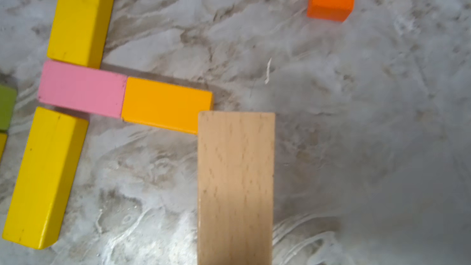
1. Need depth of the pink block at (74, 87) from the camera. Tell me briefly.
Approximately 148 mm.
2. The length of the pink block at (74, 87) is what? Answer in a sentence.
That's around 59 mm.
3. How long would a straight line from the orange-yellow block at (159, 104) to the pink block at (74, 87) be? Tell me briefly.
Approximately 60 mm.
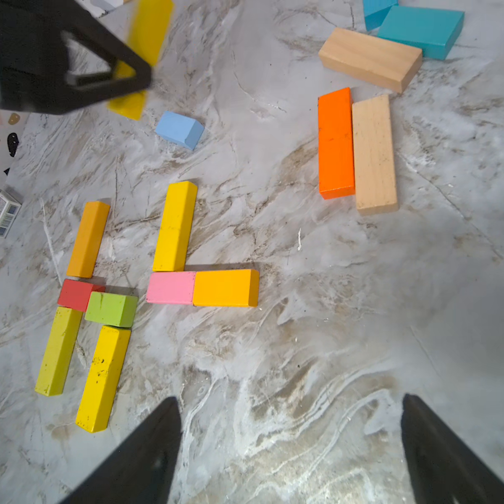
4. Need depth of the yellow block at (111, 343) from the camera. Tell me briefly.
Approximately 285 mm.
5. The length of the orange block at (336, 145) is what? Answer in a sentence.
That's around 89 mm.
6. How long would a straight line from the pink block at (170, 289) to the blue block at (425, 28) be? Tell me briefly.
Approximately 301 mm.
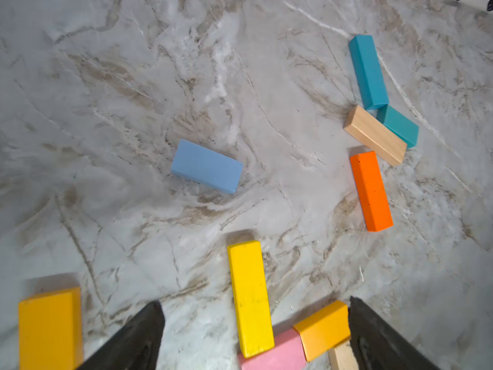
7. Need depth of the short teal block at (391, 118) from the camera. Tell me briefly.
Approximately 276 mm.
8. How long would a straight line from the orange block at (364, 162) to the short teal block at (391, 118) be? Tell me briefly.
Approximately 80 mm.
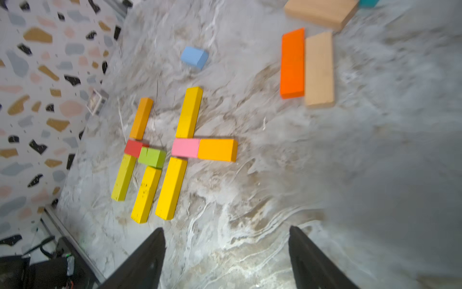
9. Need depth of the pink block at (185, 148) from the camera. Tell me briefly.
Approximately 266 mm.
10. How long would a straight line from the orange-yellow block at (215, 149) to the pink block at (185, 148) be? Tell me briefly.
Approximately 60 mm.
